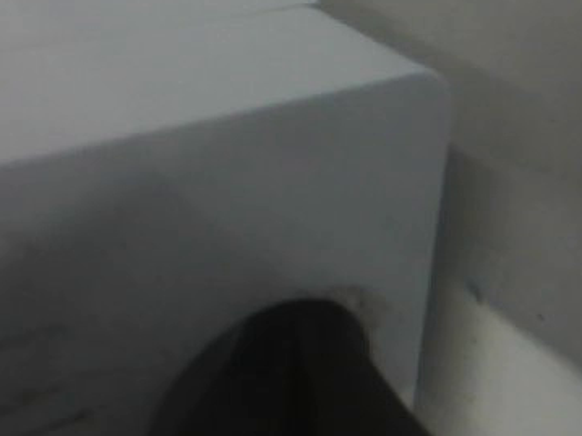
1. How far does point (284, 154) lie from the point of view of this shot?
Close to 9.4 cm.
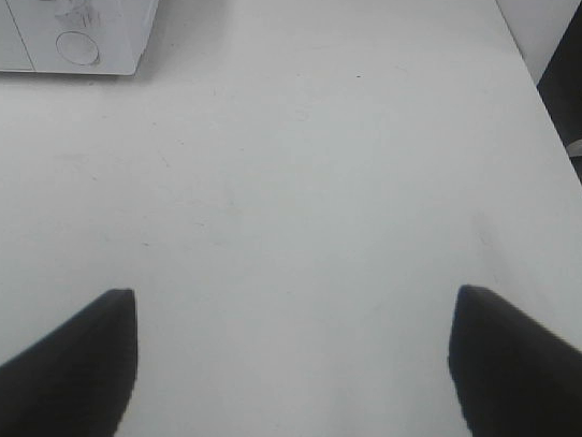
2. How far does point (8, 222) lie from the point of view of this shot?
Close to 42.2 cm.
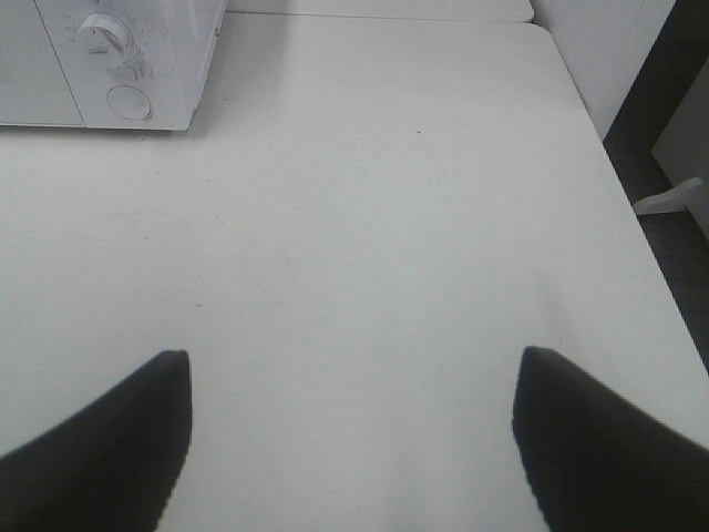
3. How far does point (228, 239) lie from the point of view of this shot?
Close to 45.3 cm.
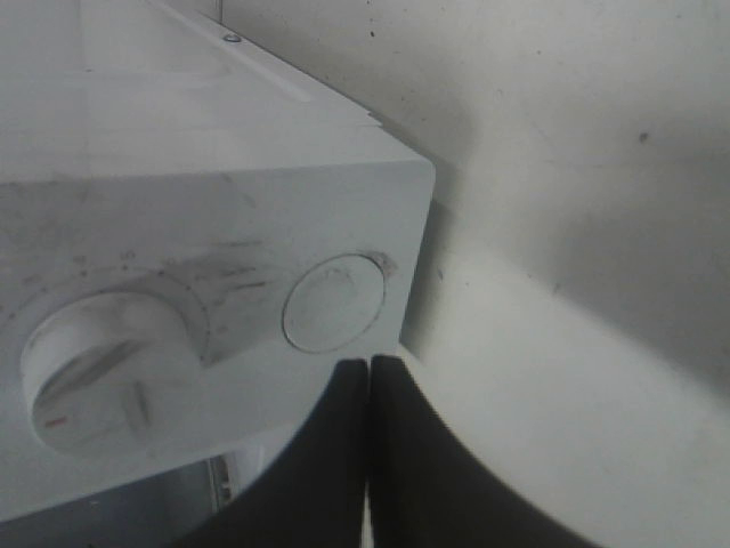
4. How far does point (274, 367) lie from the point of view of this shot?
Close to 17.1 cm.
